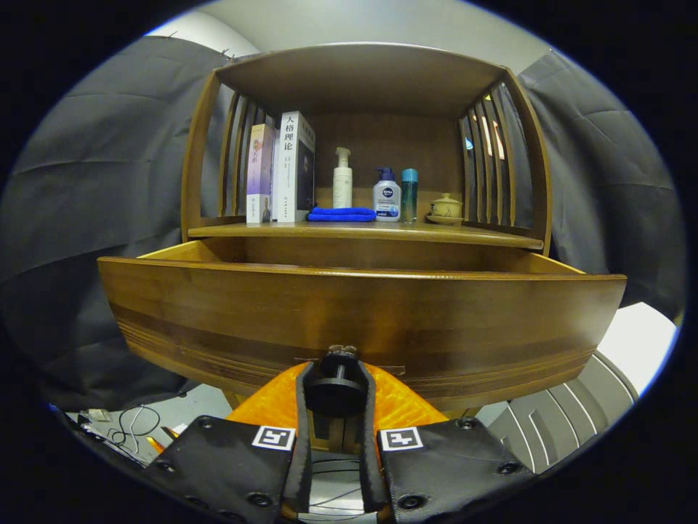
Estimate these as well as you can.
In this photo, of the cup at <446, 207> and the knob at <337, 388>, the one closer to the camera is the knob.
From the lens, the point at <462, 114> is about 479 millimetres away.
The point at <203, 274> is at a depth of 139 millimetres.
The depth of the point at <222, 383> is 162 millimetres.
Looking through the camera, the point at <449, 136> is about 547 millimetres away.
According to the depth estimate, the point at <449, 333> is 134 millimetres from the camera.
